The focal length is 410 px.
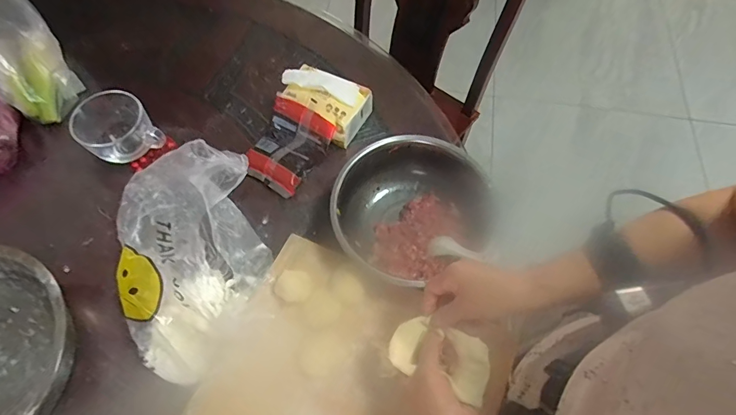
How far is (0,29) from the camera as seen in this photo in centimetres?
63.0

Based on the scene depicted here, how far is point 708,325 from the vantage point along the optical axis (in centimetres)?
24.2

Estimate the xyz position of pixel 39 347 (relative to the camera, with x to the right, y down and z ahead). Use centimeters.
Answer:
(-44.3, 18.8, 55.3)

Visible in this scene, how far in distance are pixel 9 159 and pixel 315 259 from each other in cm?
54.0

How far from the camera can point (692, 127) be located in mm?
1650

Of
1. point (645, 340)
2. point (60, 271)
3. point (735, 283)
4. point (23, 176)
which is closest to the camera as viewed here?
point (735, 283)

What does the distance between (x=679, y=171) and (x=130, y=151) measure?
1.92 m

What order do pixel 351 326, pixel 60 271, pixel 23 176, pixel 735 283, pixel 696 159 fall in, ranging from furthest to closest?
1. pixel 696 159
2. pixel 23 176
3. pixel 60 271
4. pixel 351 326
5. pixel 735 283

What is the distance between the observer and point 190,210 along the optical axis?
0.57 meters

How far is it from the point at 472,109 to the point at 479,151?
23.95 inches

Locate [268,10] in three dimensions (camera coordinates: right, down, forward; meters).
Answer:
(-0.206, -0.408, 0.852)

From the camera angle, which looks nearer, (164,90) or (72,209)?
(72,209)

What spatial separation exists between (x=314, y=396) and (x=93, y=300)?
1.232 feet

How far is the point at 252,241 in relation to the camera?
1.978 ft

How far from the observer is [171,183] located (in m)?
0.56

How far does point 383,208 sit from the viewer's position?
2.127ft

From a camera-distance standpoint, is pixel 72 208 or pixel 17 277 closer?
pixel 17 277

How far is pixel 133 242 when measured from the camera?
20.08 inches

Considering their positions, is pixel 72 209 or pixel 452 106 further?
pixel 452 106

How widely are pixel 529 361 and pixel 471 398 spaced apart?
0.07m

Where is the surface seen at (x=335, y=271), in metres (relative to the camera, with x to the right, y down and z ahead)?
(-0.045, 0.088, 0.564)

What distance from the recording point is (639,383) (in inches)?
10.59

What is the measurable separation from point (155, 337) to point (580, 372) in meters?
0.49
